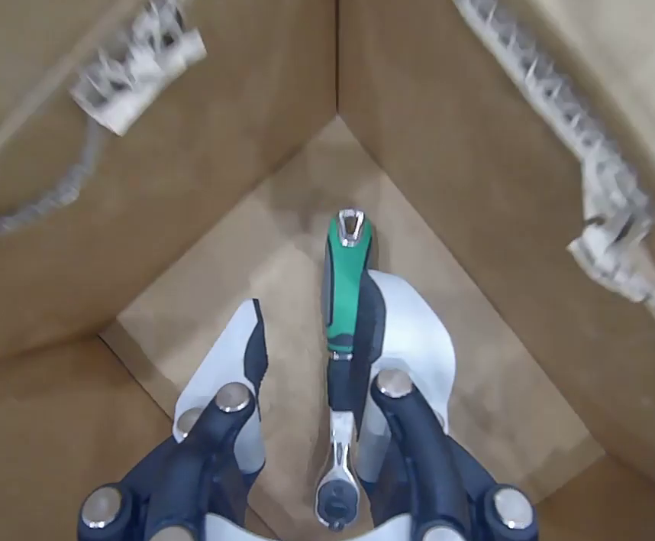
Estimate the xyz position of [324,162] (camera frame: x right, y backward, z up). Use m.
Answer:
(-0.004, -0.232, 0.066)

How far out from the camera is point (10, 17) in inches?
2.87

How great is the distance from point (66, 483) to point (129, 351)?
0.304 feet

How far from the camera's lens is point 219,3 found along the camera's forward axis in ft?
0.334

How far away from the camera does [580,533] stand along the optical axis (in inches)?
8.28

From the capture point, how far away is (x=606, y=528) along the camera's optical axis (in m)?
0.202

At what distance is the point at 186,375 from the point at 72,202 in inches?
5.96

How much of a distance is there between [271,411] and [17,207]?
184mm

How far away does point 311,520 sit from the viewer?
0.248 metres

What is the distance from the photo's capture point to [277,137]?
0.197 metres

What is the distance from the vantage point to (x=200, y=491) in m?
0.065

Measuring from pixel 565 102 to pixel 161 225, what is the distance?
0.173m

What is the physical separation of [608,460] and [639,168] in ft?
0.794

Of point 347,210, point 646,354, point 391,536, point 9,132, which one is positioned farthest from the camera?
point 347,210

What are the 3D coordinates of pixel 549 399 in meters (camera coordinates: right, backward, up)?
(0.144, -0.238, -0.085)

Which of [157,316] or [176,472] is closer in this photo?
[176,472]

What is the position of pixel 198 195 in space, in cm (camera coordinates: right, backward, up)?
(-6.7, -18.7, 3.7)

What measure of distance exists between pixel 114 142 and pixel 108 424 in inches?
6.56

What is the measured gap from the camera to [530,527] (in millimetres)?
69

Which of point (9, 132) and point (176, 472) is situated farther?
point (9, 132)

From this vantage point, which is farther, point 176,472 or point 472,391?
point 472,391

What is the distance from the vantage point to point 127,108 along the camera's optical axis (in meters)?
0.099

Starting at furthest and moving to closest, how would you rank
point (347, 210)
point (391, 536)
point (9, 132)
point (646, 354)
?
point (347, 210) → point (646, 354) → point (9, 132) → point (391, 536)
